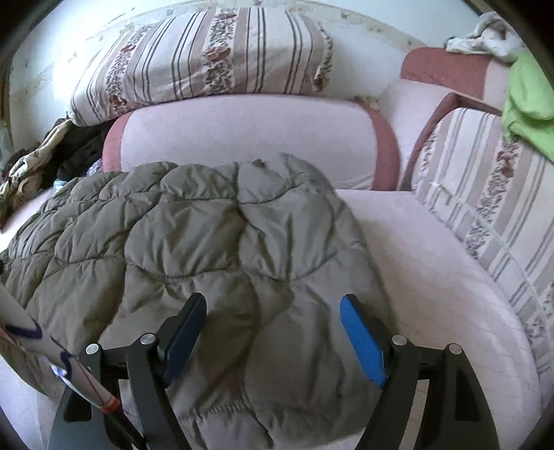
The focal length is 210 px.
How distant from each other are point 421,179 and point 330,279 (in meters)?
0.517

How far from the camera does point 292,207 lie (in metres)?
0.212

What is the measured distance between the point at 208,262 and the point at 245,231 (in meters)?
0.049

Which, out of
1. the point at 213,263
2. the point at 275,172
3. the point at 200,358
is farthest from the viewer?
the point at 275,172

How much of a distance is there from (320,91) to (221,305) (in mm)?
548

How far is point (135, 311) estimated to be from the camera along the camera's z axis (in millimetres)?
111

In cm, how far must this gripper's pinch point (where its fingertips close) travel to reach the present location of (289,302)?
2.0

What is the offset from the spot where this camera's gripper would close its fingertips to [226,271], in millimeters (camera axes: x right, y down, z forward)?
(-37, -12, 24)

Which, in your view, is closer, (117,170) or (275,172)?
(275,172)

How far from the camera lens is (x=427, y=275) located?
0.957 feet

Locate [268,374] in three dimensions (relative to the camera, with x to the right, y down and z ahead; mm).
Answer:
(-4, 77, 103)

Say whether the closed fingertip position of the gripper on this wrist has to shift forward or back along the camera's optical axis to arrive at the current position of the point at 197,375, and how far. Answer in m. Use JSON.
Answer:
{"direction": "back", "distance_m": 0.035}

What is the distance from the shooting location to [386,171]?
1.657 ft

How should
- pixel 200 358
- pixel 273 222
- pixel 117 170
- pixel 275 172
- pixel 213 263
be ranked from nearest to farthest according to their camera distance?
pixel 200 358 → pixel 213 263 → pixel 273 222 → pixel 275 172 → pixel 117 170

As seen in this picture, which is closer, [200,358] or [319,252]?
[200,358]

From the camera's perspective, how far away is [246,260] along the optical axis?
0.548 ft

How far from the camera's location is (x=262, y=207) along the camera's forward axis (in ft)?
0.715

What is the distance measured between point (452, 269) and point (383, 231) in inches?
6.70

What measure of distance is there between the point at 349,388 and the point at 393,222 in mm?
405

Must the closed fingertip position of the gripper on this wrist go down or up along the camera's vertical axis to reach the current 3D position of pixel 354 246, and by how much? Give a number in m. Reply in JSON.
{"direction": "up", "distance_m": 0.029}

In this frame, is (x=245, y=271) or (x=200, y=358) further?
(x=245, y=271)

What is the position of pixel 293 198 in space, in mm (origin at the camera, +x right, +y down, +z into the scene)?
(19, -42, 221)

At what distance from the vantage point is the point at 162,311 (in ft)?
0.383

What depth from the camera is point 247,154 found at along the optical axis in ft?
1.468

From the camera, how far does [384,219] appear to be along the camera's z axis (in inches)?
16.58

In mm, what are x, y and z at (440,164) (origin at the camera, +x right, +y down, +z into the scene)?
(426, -191, 401)

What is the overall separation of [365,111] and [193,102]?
45.3 cm
